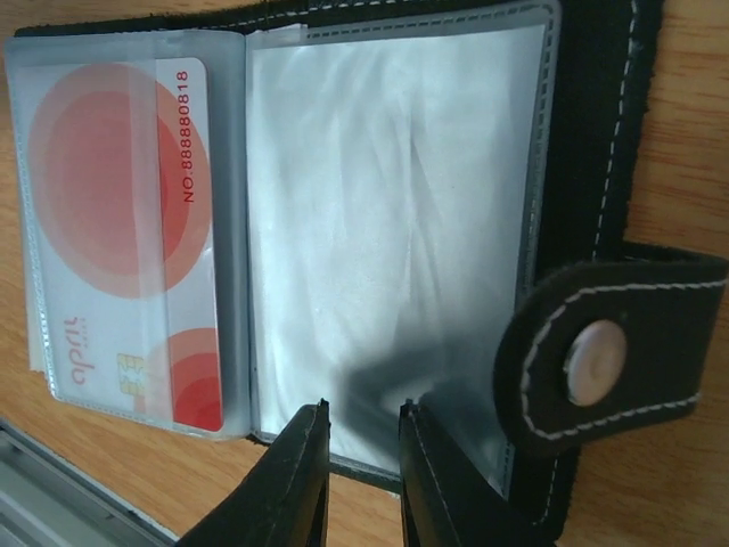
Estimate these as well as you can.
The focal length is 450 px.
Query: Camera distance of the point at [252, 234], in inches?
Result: 4.0 in
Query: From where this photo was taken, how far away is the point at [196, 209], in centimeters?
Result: 9.8 cm
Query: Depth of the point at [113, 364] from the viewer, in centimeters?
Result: 11.6 cm
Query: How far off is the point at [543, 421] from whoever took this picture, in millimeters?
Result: 67 mm
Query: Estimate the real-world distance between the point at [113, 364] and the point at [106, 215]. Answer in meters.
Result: 0.039 m
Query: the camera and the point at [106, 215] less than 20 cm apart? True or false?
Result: True
